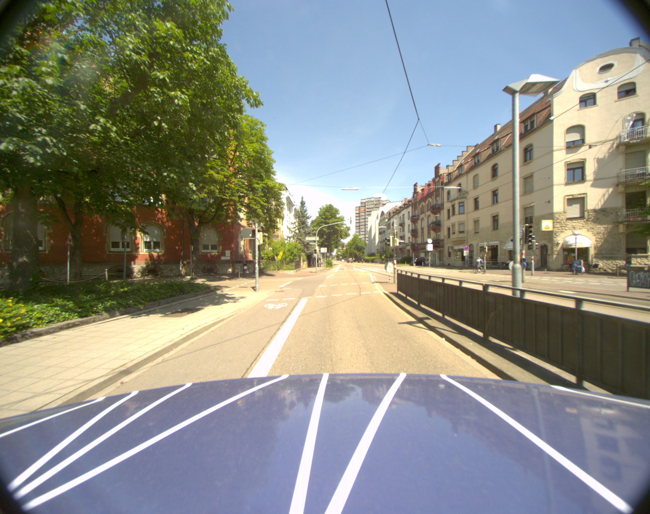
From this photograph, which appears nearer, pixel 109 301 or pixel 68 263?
pixel 109 301

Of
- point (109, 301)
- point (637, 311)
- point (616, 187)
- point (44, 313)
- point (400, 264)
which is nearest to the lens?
point (44, 313)

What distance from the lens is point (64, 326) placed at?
4.91 meters

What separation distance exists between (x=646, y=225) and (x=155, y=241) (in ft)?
136

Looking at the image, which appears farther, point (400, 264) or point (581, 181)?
point (400, 264)

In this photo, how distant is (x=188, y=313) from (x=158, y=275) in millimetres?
15730

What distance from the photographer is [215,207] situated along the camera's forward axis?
1773 centimetres

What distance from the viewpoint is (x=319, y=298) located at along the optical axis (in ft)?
34.3

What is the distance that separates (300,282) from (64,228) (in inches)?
667

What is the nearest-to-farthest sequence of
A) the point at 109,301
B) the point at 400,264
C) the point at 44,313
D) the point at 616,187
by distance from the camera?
the point at 44,313, the point at 109,301, the point at 616,187, the point at 400,264

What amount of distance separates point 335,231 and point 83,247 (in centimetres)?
3536

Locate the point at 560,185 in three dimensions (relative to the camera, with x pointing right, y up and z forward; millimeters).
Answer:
(23007, 7242, 22422)

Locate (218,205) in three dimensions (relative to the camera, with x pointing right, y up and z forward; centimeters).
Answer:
(-881, 443, 1863)

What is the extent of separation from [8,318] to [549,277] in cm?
3133

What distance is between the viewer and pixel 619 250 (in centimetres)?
2045

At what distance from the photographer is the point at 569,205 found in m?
22.3

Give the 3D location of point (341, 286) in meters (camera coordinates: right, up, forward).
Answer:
(1.03, -1.80, 15.05)

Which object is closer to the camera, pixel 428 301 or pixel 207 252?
pixel 428 301

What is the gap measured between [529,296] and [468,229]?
1180 inches

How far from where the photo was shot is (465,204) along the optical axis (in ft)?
120

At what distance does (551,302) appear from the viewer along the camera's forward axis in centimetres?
905

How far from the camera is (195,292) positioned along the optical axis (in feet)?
32.1

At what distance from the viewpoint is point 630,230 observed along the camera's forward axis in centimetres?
2009
